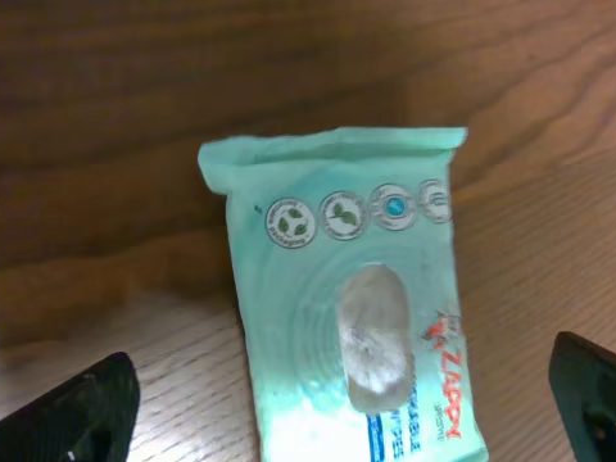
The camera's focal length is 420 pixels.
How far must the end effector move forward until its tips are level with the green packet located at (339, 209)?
0.040 m.

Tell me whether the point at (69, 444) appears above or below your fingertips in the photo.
Below.

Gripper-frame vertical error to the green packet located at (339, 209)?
Up 0.026 m.

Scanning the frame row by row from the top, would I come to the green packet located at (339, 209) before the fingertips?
Yes.

